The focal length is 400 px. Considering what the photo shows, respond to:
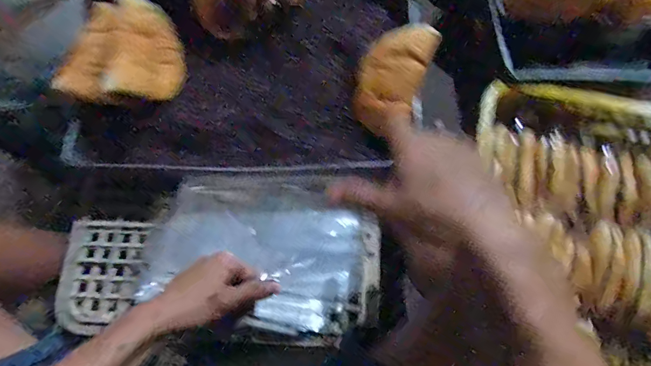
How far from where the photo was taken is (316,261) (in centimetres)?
51.0

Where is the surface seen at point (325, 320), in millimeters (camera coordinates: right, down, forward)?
(0, 169, 489)

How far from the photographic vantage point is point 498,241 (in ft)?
2.175

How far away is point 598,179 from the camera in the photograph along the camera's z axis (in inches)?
26.85

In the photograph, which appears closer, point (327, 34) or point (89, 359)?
point (89, 359)

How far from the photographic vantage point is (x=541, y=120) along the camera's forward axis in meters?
0.700

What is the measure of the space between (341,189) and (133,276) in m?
0.294

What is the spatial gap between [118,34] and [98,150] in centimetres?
15.2

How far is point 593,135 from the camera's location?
697 mm

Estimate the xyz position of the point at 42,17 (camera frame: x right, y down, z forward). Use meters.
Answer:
(-0.363, -0.212, 0.512)

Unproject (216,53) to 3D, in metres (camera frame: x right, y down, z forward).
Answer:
(-0.146, -0.174, 0.535)

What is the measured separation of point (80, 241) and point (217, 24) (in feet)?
1.122

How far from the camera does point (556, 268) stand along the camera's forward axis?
24.79 inches

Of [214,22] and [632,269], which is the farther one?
[632,269]

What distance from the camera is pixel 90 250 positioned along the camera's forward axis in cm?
53.2

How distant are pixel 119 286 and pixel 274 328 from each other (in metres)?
0.210

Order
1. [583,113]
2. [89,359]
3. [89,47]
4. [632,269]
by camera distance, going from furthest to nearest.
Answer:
[583,113] > [632,269] > [89,47] > [89,359]

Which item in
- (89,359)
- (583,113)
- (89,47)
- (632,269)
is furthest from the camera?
(583,113)

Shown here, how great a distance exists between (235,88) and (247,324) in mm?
307

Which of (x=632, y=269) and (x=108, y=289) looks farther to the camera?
(x=632, y=269)

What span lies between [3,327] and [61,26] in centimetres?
39.5

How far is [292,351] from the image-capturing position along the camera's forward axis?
0.478 m

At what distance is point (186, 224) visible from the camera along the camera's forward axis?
534mm
